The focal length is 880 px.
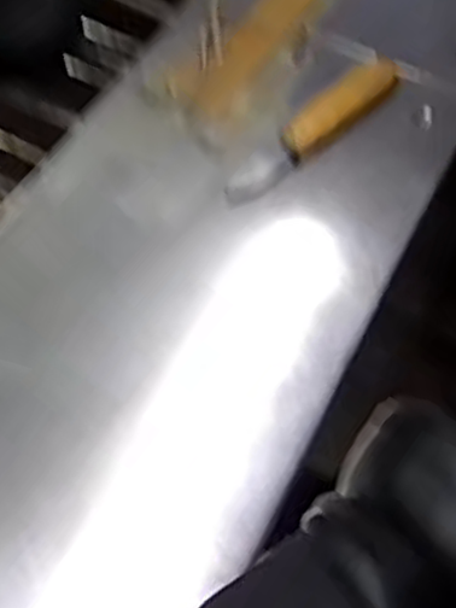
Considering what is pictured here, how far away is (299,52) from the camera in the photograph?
0.640 m

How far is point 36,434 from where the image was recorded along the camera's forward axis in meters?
0.494

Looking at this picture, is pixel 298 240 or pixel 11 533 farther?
pixel 298 240

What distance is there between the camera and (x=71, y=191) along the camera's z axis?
1.894 ft

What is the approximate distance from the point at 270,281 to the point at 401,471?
0.300 metres

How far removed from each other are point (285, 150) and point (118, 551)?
10.75 inches

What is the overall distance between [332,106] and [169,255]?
0.157 meters

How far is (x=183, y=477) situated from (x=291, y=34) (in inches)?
13.29

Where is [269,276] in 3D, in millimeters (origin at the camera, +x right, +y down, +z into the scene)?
(26, -17, 548)

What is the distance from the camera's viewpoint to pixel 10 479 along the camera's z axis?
48.4 cm

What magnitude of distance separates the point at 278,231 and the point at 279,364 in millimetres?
94

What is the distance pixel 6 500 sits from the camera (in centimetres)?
48.1

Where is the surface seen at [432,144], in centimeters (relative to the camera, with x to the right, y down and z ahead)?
(14.6, -11.4, 62.1)

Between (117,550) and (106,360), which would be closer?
(117,550)

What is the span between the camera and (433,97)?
0.634 m

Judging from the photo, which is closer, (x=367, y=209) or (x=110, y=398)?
(x=110, y=398)

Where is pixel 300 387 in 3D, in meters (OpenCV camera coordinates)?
(0.042, 0.047, 0.514)

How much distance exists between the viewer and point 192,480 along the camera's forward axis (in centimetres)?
48.3

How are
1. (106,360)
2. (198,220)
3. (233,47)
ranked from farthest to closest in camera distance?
(233,47), (198,220), (106,360)

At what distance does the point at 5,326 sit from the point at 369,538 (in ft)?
1.078

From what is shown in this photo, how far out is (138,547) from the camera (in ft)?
1.537

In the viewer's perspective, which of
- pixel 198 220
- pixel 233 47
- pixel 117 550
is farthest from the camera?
pixel 233 47

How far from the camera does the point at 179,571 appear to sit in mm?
462
